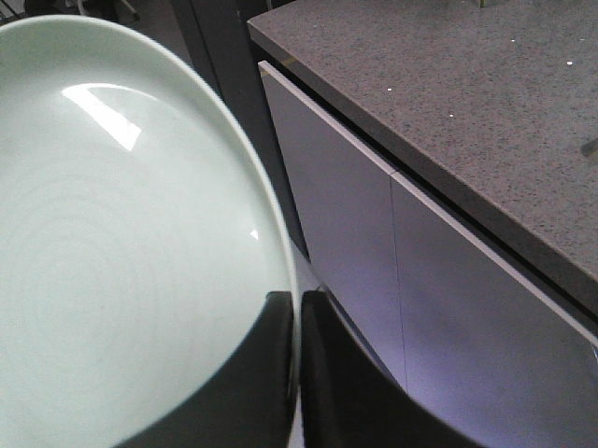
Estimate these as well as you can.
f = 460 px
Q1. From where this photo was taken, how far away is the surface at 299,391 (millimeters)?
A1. It's about 106 mm away.

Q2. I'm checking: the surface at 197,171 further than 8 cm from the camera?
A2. Yep

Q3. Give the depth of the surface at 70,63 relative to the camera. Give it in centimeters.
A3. Depth: 15.5 cm.

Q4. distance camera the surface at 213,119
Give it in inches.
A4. Estimated at 5.5 in.

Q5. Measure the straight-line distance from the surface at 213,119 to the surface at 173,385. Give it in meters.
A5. Best guess: 0.083 m.

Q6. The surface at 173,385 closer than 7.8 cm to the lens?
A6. Nope

